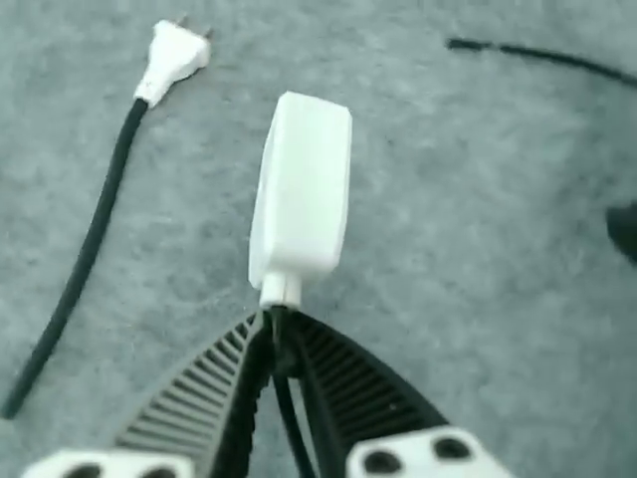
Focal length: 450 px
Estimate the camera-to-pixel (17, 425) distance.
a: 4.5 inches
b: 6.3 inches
b: 6.3 inches
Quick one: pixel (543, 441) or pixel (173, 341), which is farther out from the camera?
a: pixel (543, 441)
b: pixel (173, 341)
a: pixel (543, 441)
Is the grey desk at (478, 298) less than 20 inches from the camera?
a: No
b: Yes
b: Yes
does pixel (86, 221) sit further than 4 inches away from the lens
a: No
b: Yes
b: Yes
